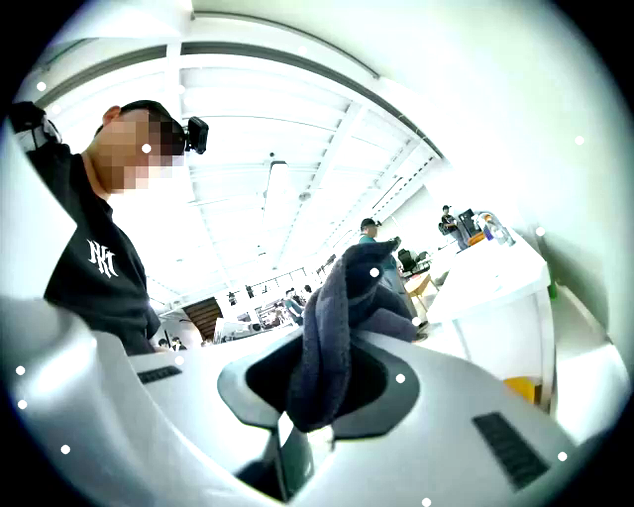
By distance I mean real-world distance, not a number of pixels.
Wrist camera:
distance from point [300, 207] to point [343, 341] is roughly 3.27 m
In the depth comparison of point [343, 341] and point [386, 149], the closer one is point [343, 341].
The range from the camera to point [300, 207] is 3.15 m.
